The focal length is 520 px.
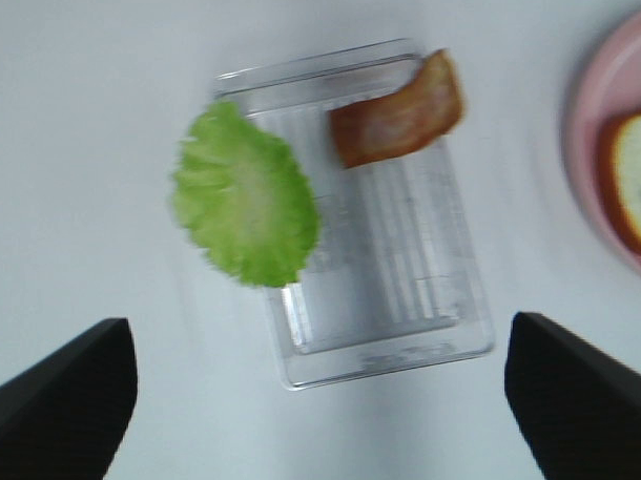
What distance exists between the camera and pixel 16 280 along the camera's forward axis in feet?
1.180

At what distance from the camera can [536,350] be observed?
0.108 meters

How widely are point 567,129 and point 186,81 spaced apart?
0.876 ft

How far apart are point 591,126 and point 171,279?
30.5 centimetres

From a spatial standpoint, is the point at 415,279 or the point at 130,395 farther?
the point at 415,279

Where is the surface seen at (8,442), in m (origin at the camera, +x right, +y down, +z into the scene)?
(-0.044, 0.028, 0.075)

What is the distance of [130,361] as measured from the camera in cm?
11.9

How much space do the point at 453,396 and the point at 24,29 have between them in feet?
1.275

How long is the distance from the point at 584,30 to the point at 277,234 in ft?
0.841

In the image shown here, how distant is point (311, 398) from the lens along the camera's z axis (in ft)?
1.204

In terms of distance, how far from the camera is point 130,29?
1.158 ft

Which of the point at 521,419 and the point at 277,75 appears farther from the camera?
the point at 277,75

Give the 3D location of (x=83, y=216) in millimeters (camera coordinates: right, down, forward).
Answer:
(-163, -16, 358)

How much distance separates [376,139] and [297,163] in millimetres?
57

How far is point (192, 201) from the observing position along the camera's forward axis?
283 mm

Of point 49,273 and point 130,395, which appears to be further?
point 49,273

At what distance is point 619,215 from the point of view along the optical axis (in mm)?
341

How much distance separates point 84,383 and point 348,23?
319 millimetres

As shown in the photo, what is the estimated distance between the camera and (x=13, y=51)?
1.156ft

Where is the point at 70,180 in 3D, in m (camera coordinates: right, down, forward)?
(-0.171, -0.041, 0.357)

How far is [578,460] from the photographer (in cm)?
9.5
